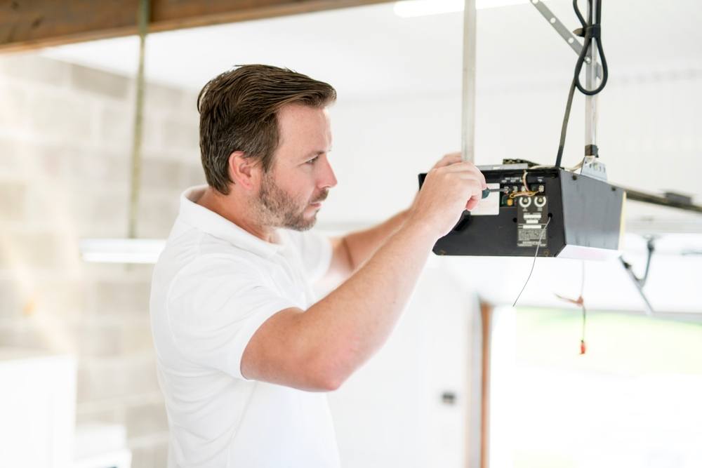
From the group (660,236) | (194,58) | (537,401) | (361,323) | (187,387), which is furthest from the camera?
(537,401)

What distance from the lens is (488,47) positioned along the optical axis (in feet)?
9.08

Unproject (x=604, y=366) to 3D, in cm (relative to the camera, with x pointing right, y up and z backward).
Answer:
(123, -65, -365)

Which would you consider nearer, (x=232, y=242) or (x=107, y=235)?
(x=232, y=242)

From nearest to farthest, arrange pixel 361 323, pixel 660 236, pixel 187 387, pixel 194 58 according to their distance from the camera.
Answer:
pixel 361 323 → pixel 187 387 → pixel 660 236 → pixel 194 58

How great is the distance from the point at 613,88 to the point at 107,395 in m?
2.70

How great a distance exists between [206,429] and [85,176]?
2.30 metres

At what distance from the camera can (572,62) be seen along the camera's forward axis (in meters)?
2.97

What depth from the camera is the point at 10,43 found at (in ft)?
8.38

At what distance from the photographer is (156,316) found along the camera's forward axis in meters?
1.56

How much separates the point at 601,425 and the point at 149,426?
227cm

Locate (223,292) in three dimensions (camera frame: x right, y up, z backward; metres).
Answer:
(-0.23, -0.11, -1.38)

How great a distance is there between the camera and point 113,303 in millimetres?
3664

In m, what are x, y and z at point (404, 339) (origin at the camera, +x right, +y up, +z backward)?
(0.26, -0.53, -3.75)

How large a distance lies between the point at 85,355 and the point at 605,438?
2.51m

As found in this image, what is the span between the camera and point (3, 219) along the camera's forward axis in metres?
3.20

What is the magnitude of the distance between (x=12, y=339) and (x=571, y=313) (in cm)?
259

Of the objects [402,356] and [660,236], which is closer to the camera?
[660,236]

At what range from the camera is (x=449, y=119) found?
3535 millimetres

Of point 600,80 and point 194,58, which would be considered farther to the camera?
point 194,58

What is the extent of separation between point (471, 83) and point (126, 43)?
2.13m

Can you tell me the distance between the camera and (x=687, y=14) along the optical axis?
2.34 meters

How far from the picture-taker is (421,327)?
3.72 meters
